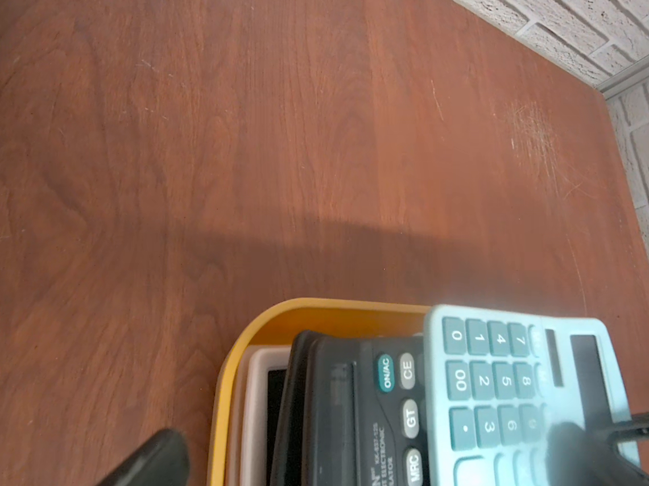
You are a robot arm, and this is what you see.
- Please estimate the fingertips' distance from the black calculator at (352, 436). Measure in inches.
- The straight-line distance between the gripper tips and the black calculator at (352, 436) is 3.4 inches.
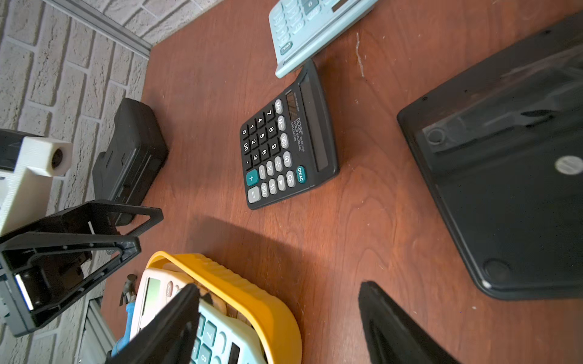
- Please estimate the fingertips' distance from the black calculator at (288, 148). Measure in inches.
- The straight-line distance between the gripper tips and the black calculator at (288, 148) is 6.2 inches.
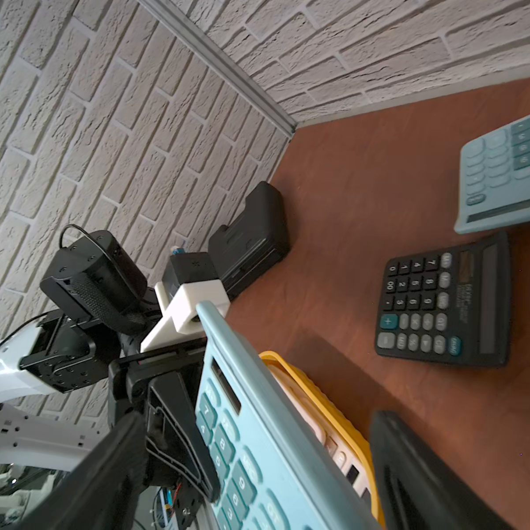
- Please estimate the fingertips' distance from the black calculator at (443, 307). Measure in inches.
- The straight-line distance between the gripper tips and the black calculator at (443, 307) is 11.1 inches.
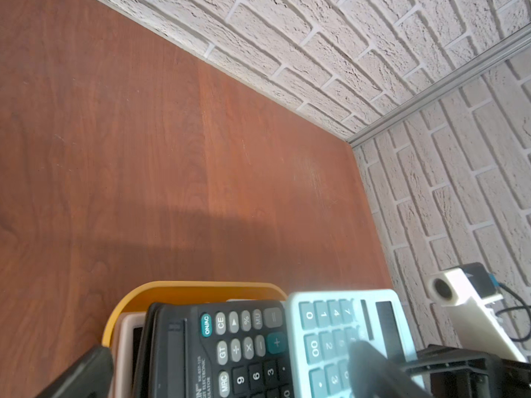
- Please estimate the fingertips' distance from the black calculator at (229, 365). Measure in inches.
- The straight-line distance between the gripper tips and the black calculator at (229, 365) is 5.2 inches.
